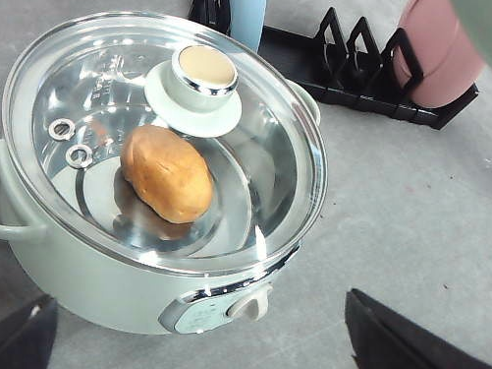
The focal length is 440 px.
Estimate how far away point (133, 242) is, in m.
0.390
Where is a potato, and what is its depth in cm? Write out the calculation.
Location: (168, 174)
Edges: (130, 135), (205, 210)
Apparent span = √((205 − 130)² + (210 − 135)²) = 106 px
Real span ≈ 8.8 cm
Depth = focal length × real span ÷ apparent span = 440 × 8.8 ÷ 106 = 36.5 cm
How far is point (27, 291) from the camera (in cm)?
37.1
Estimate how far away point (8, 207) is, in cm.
31.0
